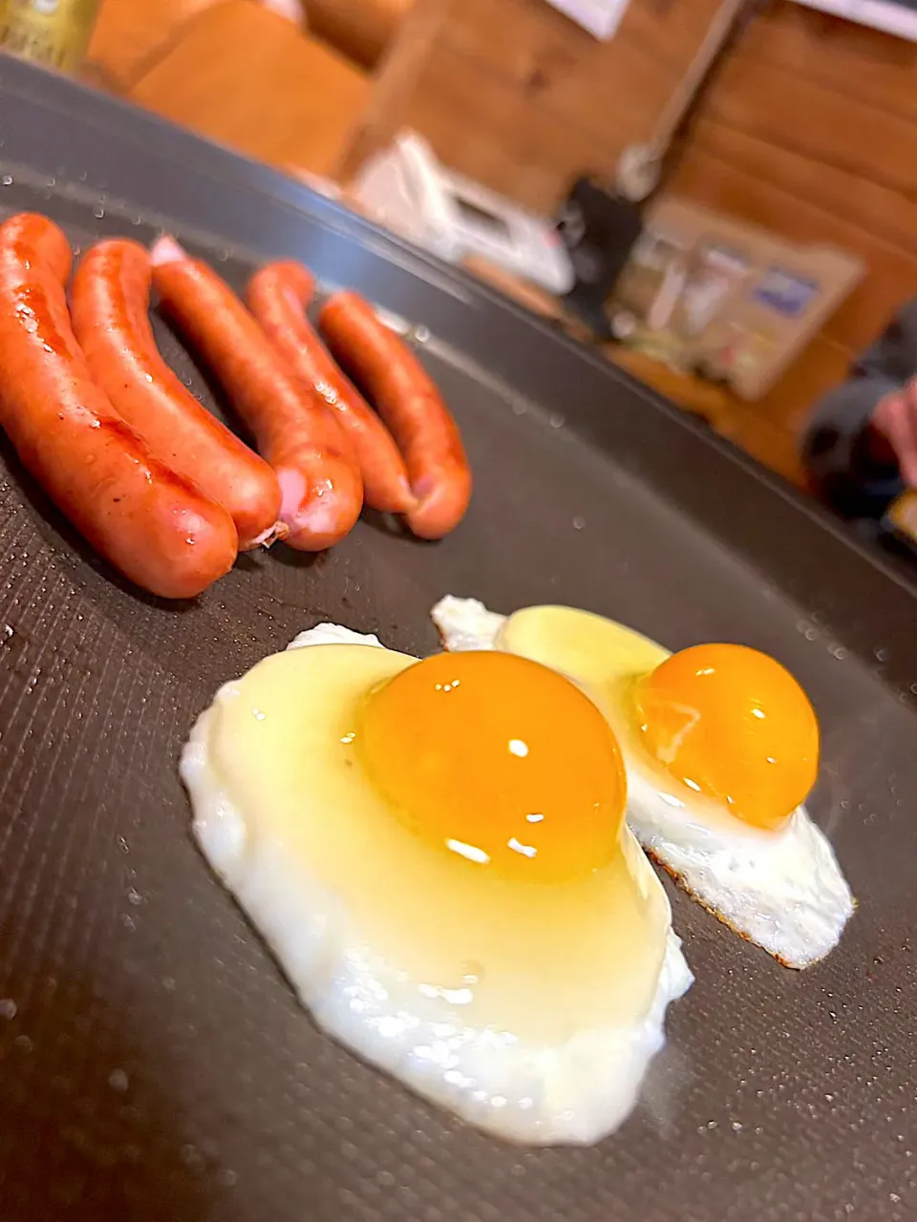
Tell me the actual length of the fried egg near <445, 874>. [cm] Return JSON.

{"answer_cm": 9.0}

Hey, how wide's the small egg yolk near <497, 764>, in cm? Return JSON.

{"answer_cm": 4.6}

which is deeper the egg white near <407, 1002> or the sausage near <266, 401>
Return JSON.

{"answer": "sausage"}

